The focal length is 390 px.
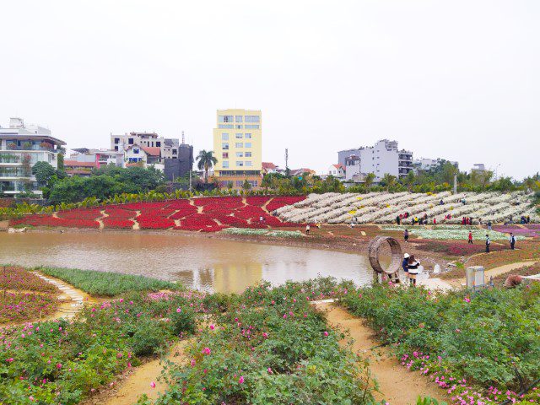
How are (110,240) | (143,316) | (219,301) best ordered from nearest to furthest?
(143,316) < (219,301) < (110,240)

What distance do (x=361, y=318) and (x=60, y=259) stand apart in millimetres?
23597

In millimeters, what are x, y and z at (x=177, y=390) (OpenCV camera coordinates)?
(-1333, 2708, 5594)

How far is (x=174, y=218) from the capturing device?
172ft

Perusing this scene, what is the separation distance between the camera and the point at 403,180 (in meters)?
76.4

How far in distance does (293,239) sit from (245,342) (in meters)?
28.5

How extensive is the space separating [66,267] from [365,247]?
71.6 ft

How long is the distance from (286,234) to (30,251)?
2196cm

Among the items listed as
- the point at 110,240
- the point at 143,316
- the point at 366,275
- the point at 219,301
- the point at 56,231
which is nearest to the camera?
the point at 143,316

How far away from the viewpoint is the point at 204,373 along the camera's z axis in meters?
6.03

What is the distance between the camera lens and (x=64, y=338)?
28.5 feet

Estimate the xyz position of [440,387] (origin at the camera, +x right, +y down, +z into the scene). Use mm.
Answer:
(2876, 3118, 6527)

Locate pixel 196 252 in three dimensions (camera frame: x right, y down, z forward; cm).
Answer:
(-584, 397, 3069)

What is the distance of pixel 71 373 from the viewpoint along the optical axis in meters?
6.71

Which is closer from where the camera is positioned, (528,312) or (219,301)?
(528,312)

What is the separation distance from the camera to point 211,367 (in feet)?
20.1

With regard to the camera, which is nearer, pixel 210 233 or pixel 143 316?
pixel 143 316

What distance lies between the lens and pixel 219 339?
7703 mm

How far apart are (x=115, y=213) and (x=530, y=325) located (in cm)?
5619

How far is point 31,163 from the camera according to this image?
71.4 m

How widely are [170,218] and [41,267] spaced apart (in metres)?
32.4

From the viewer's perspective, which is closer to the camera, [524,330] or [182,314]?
[524,330]

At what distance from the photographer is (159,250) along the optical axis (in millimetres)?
32281
